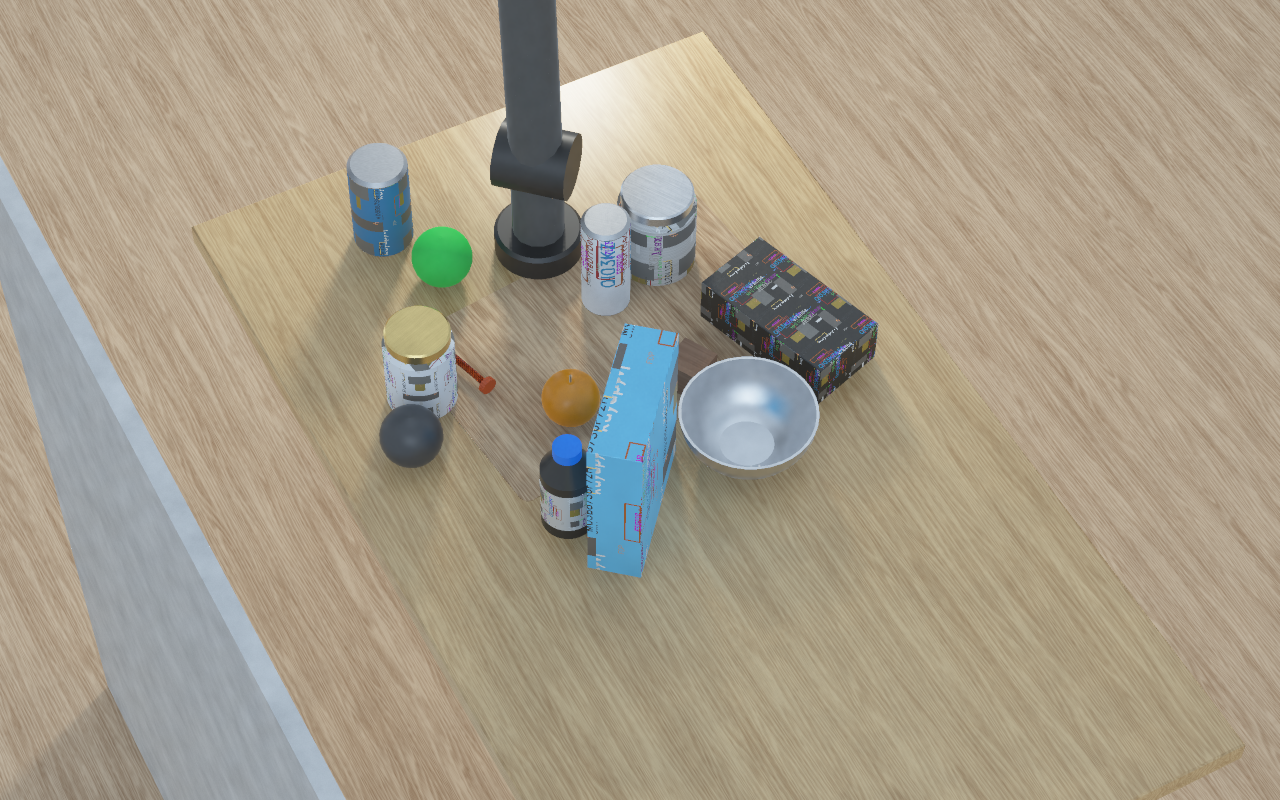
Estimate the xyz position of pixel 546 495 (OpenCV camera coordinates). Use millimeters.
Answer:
(-94, 97, 2908)

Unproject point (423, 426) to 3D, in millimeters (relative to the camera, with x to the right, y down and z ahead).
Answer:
(-223, 27, 2962)

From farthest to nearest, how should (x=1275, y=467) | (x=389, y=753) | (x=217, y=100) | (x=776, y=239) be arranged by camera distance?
(x=217, y=100) → (x=1275, y=467) → (x=389, y=753) → (x=776, y=239)

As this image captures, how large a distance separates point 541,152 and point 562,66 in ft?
4.91

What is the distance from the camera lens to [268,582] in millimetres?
3905

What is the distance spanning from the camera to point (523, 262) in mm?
3137

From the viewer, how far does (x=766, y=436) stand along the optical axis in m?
3.03

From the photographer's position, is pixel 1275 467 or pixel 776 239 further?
pixel 1275 467

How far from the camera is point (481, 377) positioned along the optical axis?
3.06 metres

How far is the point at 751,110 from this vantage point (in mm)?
3317

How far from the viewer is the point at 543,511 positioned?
294.0 cm

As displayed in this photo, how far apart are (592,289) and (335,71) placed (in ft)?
4.93

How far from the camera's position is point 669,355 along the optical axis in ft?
9.33

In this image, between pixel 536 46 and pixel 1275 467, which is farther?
pixel 1275 467

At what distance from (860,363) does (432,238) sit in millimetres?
481

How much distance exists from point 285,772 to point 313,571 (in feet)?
4.43

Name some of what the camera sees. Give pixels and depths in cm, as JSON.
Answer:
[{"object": "jar", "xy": [660, 223], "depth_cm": 307.1}, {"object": "ball", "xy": [441, 257], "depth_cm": 310.3}]

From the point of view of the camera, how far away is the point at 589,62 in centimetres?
449.7
